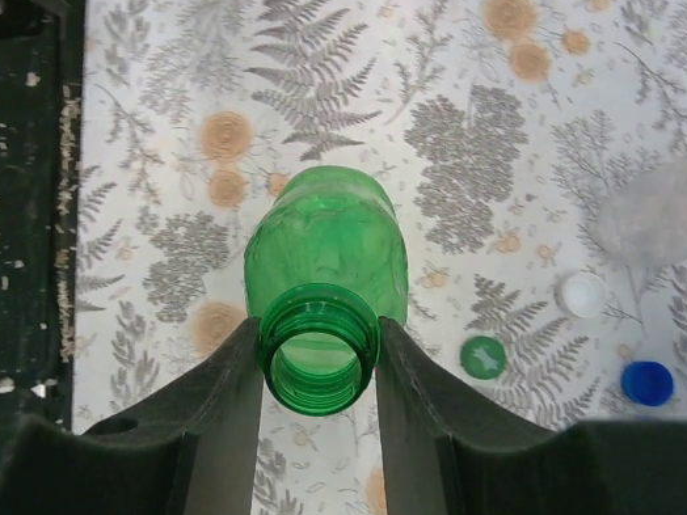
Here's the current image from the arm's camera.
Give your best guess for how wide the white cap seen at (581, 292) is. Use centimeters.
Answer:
3.5 cm
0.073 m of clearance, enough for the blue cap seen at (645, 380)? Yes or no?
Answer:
yes
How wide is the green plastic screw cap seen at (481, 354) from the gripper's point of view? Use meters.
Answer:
0.030 m
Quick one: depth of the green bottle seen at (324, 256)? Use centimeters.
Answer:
15.2 cm
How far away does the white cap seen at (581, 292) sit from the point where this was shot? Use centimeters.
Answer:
36.5 cm
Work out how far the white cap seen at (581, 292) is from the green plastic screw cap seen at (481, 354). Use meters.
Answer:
0.086 m
